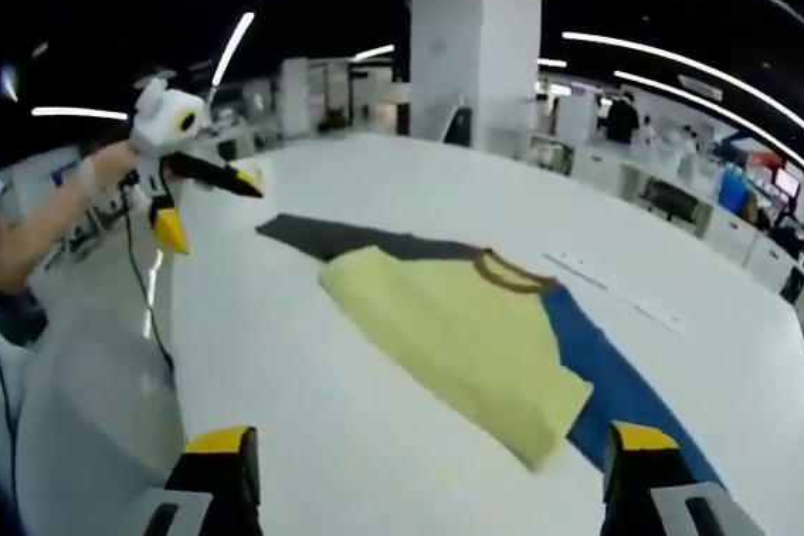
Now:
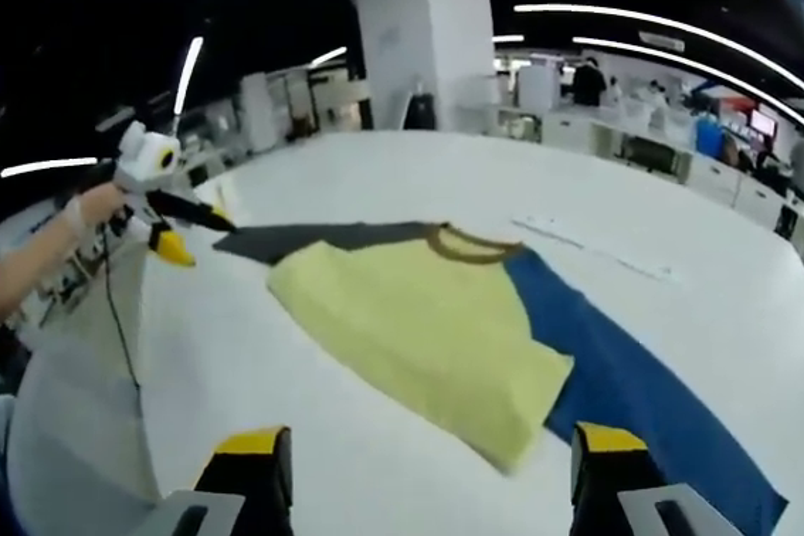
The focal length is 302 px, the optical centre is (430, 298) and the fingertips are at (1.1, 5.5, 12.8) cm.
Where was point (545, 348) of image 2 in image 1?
[571, 373]
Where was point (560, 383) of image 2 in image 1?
[581, 405]
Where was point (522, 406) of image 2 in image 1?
[550, 418]
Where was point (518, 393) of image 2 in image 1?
[547, 408]
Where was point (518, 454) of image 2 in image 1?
[545, 457]
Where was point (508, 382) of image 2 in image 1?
[538, 398]
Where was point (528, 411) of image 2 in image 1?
[554, 423]
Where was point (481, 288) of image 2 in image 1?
[518, 314]
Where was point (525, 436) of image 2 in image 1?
[551, 442]
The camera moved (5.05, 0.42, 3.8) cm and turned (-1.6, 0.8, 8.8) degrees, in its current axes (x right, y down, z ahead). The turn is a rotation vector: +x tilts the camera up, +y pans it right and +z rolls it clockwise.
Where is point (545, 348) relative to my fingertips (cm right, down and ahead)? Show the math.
In image 1: (571, 373)
Lens distortion: too large to triangulate
Estimated depth ≈ 24.3 cm
Right of the camera ≈ 9.8 cm
Down from the camera ≈ 4.2 cm
From the fingertips = (right, down, depth) − fingertips = (9.8, 4.2, 24.3) − (1.1, 5.5, 12.8) = (8.7, -1.3, 11.5) cm
Between the fingers? no
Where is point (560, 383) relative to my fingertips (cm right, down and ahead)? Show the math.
In image 1: (581, 405)
Lens distortion: too large to triangulate
Estimated depth ≈ 21.1 cm
Right of the camera ≈ 10.1 cm
Down from the camera ≈ 6.5 cm
From the fingertips = (right, down, depth) − fingertips = (10.1, 6.5, 21.1) − (1.1, 5.5, 12.8) = (9.0, 1.0, 8.3) cm
Between the fingers? no
